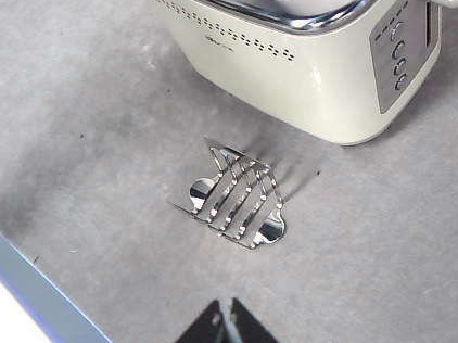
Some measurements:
**Question:** Along the approach vector, what's the offset from the TCP to the toaster?
**Answer:** 23.9cm

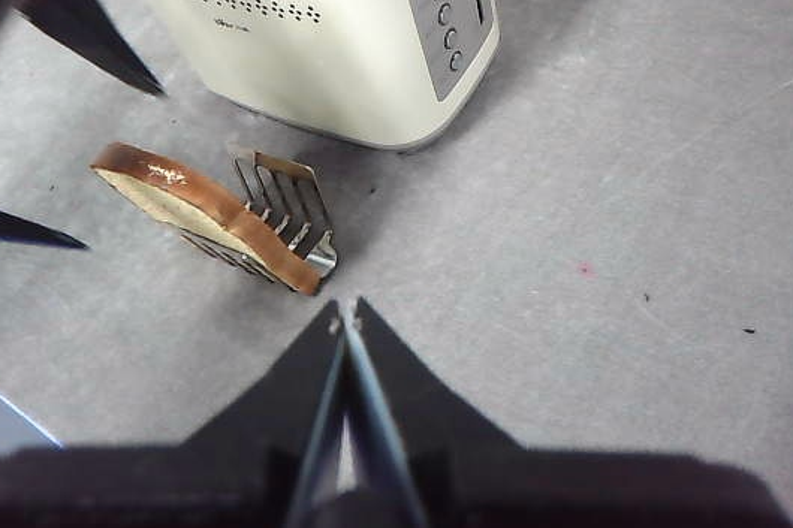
**Question:** Along the approach vector, what's the offset from the TCP to the bread?
**Answer:** 22.3cm

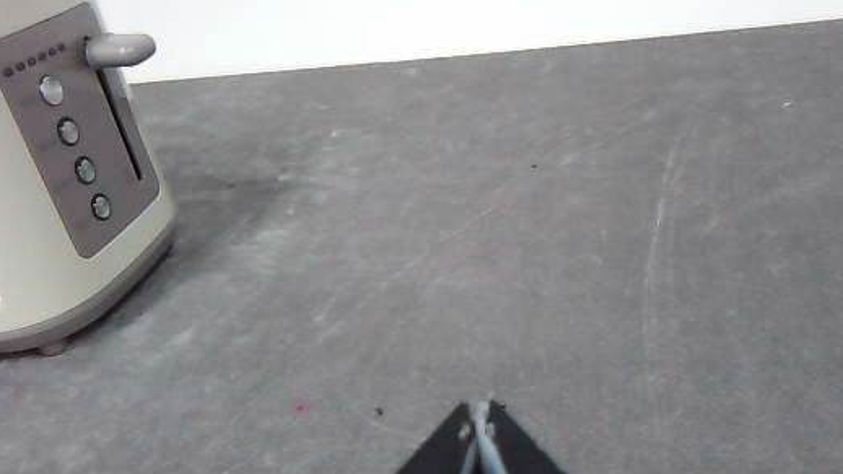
**Question:** Along the approach vector, what's the offset from the TCP to the toaster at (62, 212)?
**Answer:** 24.2cm

